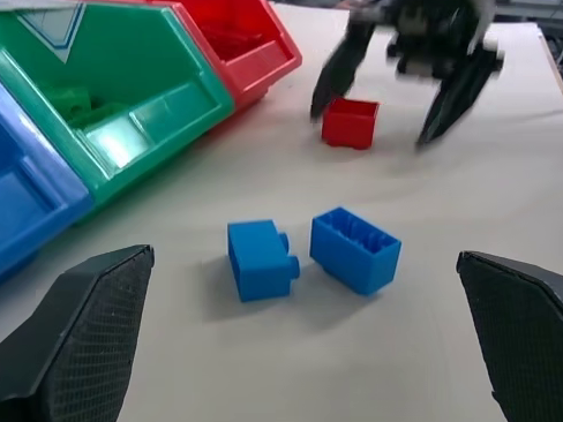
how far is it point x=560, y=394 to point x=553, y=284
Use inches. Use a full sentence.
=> The actual distance between point x=560, y=394 and point x=553, y=284 is close to 0.7 inches.
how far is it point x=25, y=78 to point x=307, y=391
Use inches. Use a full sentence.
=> The actual distance between point x=25, y=78 and point x=307, y=391 is close to 6.1 inches.
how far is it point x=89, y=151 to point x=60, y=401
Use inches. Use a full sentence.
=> The actual distance between point x=89, y=151 and point x=60, y=401 is close to 5.7 inches.
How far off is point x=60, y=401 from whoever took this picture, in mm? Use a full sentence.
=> The camera sees point x=60, y=401 at a depth of 57 millimetres.
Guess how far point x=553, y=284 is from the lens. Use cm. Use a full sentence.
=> The estimated depth of point x=553, y=284 from the camera is 7.4 centimetres.
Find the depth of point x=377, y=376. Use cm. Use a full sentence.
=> Point x=377, y=376 appears at a camera distance of 14.5 centimetres.
